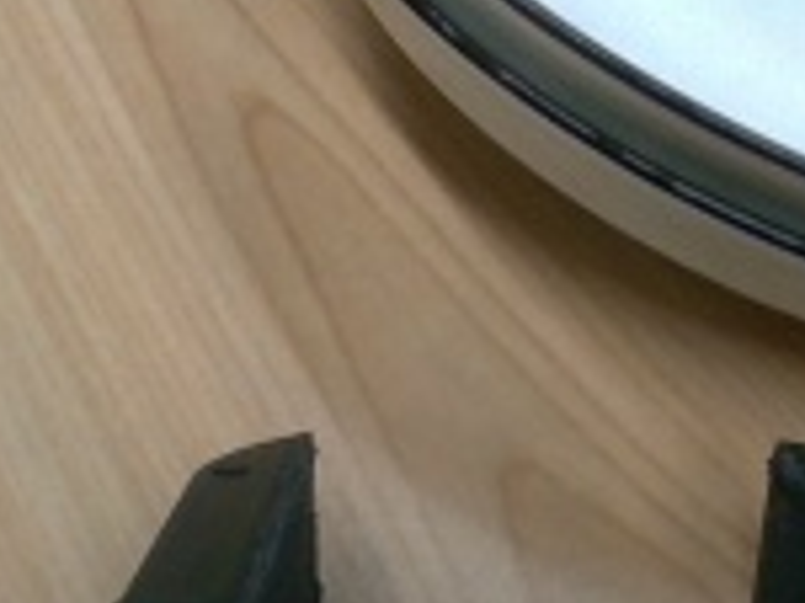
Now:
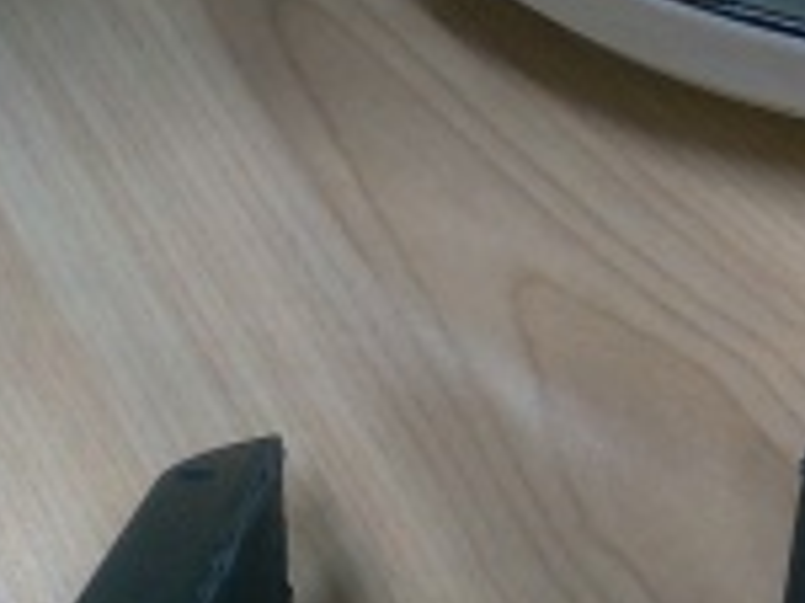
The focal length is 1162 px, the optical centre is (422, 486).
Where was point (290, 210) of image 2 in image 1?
[260, 364]
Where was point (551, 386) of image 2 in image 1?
[540, 593]
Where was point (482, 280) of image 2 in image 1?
[468, 462]
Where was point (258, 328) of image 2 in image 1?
hidden
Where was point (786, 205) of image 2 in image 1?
[784, 395]
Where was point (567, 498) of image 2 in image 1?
out of view
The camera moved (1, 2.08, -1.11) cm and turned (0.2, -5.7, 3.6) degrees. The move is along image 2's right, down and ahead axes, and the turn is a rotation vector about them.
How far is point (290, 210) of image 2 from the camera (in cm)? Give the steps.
In image 1: (260, 364)
Lens distortion: small
With the camera's turn undone = (260, 364) rotated by (-0.2, 5.7, -3.6) degrees = (369, 376)
Shift in y = 376 - 210 = 166 px
Pixels from centre = 376 - 486 = -110 px
Depth = (focal length * move down - pixels from centre * move ahead) / shift = (1162 * 2.08 - (-110) * (-1.11)) / 166 = (2416.96 - 122.1) / 166 = 2294.86 / 166 = 13.8 cm
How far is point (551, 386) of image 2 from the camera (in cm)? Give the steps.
In image 1: (540, 593)
Lens distortion: small
With the camera's turn undone = (540, 593) rotated by (-0.2, 5.7, -3.6) degrees = (665, 587)
Shift in y = 587 - 386 = 201 px
Pixels from centre = 587 - 486 = 101 px
Depth = (focal length * move down - pixels from centre * move ahead) / shift = (1162 * 2.08 - 101 * (-1.11)) / 201 = (2416.96 - (-112.11)) / 201 = 2529.07 / 201 = 12.6 cm
